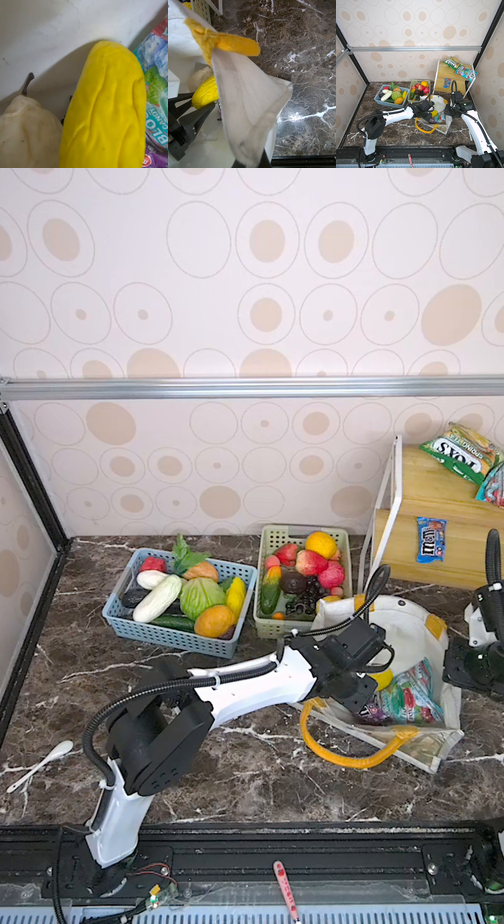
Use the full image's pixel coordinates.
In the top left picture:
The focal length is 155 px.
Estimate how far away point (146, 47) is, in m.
0.116
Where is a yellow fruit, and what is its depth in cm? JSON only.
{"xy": [102, 133], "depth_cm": 6.9}
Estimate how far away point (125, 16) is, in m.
0.103
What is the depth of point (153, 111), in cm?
12.4
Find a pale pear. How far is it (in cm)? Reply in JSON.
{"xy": [13, 161], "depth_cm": 10.3}
